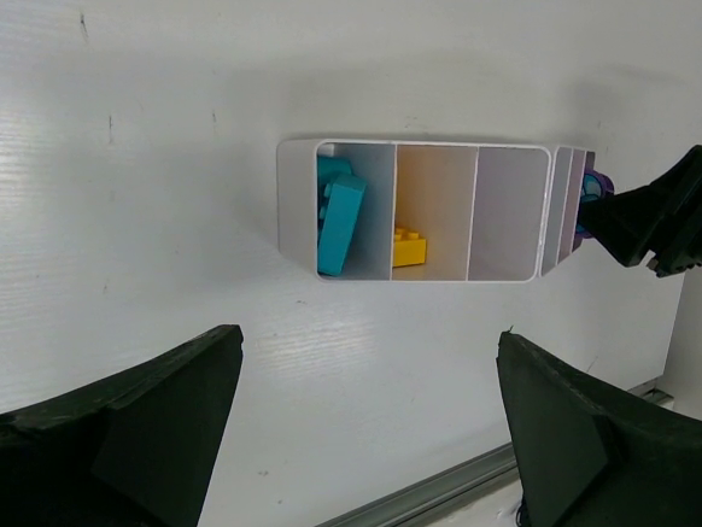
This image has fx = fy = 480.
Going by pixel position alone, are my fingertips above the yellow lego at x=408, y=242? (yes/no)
No.
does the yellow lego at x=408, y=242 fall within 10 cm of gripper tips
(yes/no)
No.
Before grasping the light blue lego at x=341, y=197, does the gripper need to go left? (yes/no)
Yes.
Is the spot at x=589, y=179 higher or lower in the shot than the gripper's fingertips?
Higher.
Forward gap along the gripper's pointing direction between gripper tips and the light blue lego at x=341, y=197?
15.6 cm.
